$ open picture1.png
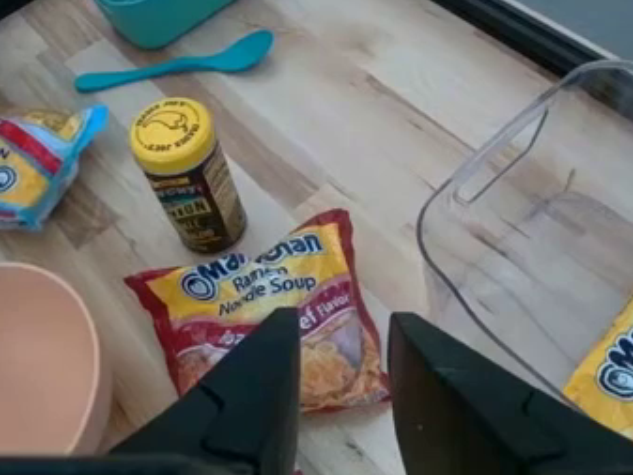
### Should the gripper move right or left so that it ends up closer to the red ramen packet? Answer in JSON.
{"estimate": "left"}

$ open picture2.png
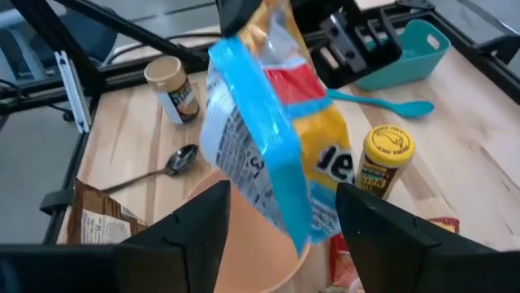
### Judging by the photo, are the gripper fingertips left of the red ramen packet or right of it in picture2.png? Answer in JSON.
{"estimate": "left"}

